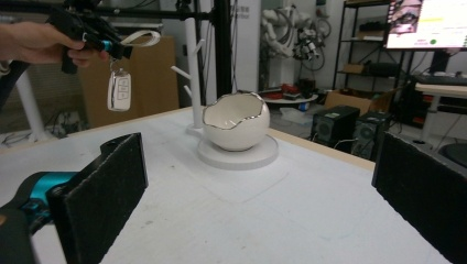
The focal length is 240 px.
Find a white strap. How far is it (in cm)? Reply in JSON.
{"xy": [127, 41], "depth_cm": 37.6}
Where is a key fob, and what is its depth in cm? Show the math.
Location: (119, 96)
Edges: (119, 69), (119, 110)
Size in pixels = 110 − 69 = 41 px
True size ≈ 6.6 cm
Depth = focal length × true size / size in pixels = 240 × 6.6 / 41 = 38.6 cm
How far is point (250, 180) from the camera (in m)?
0.396
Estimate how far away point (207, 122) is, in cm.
47.5
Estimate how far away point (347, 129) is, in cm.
172.1
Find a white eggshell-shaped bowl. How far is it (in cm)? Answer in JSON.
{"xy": [234, 133], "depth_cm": 42.5}
